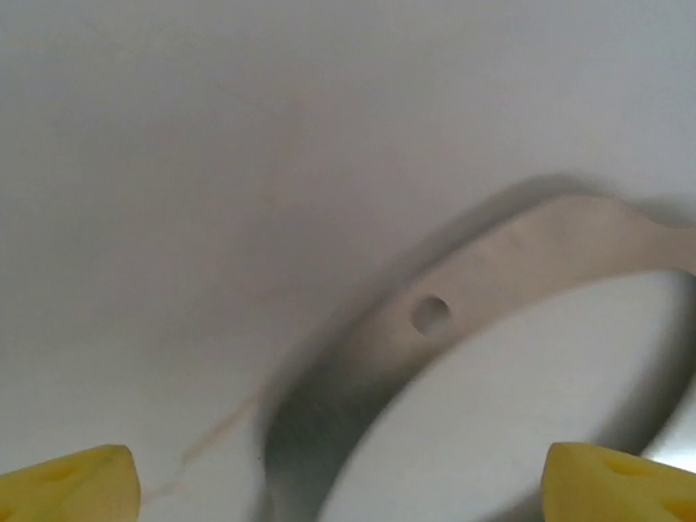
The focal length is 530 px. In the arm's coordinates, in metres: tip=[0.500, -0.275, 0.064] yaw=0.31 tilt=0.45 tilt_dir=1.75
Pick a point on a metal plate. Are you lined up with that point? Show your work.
Metal plate: pixel (568, 243)
Spot straight below the gripper: (330, 416)
Gap right in the picture: about 0.060 m
Gap up in the picture: about 0.042 m
Picture right, in the arm's axes = (cos(yaw), sin(yaw)) = (cos(0.31), sin(0.31)) = (0.952, 0.305)
Picture up, in the arm's axes = (-sin(yaw), cos(yaw)) = (-0.305, 0.952)
Move = gap right * picture right + gap up * picture up = 0.060 * (0.952, 0.305) + 0.042 * (-0.305, 0.952) = (0.044, 0.058) m
Goal = tip + move = (0.500, -0.275) + (0.044, 0.058) = (0.544, -0.217) m
Length of the move = sqrt(0.044^2 + 0.058^2) = 0.073 m
Lined up (within 0.02 m)? 0.073 >= 0.02, so no
